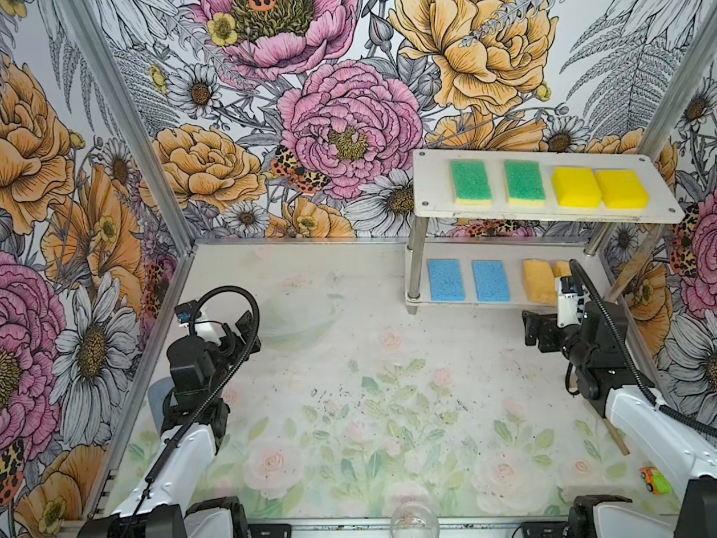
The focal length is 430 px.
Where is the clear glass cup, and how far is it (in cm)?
(414, 529), 78.3 cm
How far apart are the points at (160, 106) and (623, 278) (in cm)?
111.3
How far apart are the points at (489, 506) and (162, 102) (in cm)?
108.1
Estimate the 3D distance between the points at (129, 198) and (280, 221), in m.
0.381
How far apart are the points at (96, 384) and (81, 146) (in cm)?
47.4
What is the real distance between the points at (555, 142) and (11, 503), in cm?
127.3
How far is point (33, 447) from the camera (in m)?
0.715
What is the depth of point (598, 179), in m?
0.833
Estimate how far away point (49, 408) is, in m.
0.754
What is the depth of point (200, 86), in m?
0.950
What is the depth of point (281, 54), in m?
0.903
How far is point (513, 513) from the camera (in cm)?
78.9
